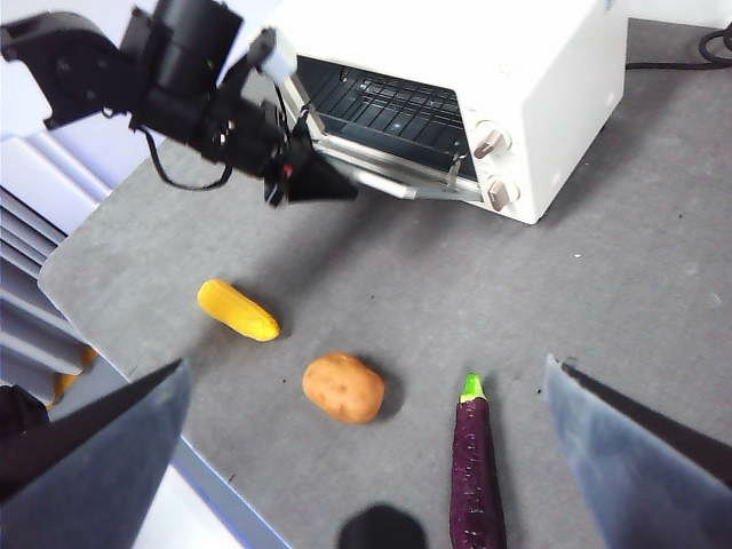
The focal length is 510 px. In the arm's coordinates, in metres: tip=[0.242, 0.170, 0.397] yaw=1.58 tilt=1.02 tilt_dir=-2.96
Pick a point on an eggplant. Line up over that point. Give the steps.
Eggplant: at (477, 474)
Spot straight below the gripper: below the picture
Gap right in the picture ≈ -0.002 m
Gap up in the picture ≈ 0.064 m
Picture right, in the arm's axes = (cos(yaw), sin(yaw)) = (cos(1.58), sin(1.58)) = (-0.009, 1.000)
Picture up, in the arm's axes = (-sin(yaw), cos(yaw)) = (-1.000, -0.009)
Move = gap right × picture right + gap up × picture up = -0.002 × (-0.009, 1.000) + 0.064 × (-1.000, -0.009) = (-0.064, -0.003) m
New position = tip + move = (0.242, 0.170) + (-0.064, -0.003) = (0.178, 0.167) m
Length of the move = √((-0.064)² + (-0.003)²) = 0.064 m
Lined up to begin with (within 0.02 m)? 0.064 ≥ 0.02, so no
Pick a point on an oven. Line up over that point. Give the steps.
Oven: at (480, 93)
Spot straight below the gripper: below the picture
Gap right in the picture ≈ 0.048 m
Gap up in the picture ≈ 0.328 m
Picture right, in the arm's axes = (cos(yaw), sin(yaw)) = (cos(1.58), sin(1.58)) = (-0.009, 1.000)
Picture up, in the arm's axes = (-sin(yaw), cos(yaw)) = (-1.000, -0.009)
Move = gap right × picture right + gap up × picture up = 0.048 × (-0.009, 1.000) + 0.328 × (-1.000, -0.009) = (-0.328, 0.045) m
New position = tip + move = (0.242, 0.170) + (-0.328, 0.045) = (-0.086, 0.215) m
Length of the move = √((-0.328)² + 0.045²) = 0.331 m
Lined up to begin with (within 0.02 m)? 0.331 ≥ 0.02, so no
